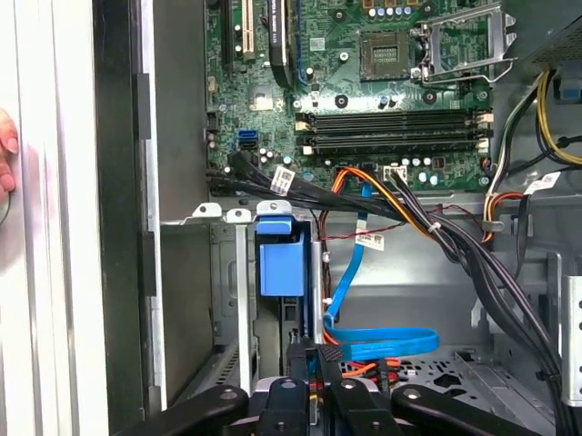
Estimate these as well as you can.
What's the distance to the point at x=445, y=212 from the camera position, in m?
0.314 metres.

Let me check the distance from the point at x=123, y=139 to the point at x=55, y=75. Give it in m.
0.270 metres.

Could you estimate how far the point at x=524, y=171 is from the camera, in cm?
31.1 centimetres.

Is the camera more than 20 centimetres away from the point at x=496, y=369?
Yes.

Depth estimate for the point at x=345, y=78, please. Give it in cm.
31.4 centimetres.

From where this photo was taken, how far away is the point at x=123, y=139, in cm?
16.9 centimetres.

